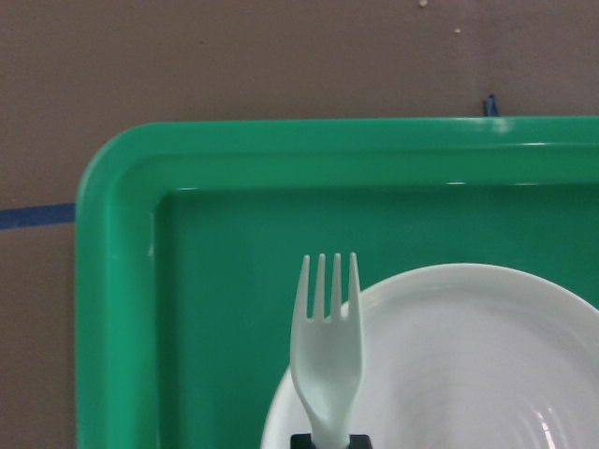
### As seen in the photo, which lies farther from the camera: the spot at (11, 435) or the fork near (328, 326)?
the spot at (11, 435)

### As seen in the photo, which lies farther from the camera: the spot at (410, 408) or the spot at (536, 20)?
the spot at (536, 20)

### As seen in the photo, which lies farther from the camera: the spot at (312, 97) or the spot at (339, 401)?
the spot at (312, 97)

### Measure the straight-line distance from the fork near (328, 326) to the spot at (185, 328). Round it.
about 9 cm

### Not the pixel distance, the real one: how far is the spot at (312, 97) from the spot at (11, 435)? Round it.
about 22 cm

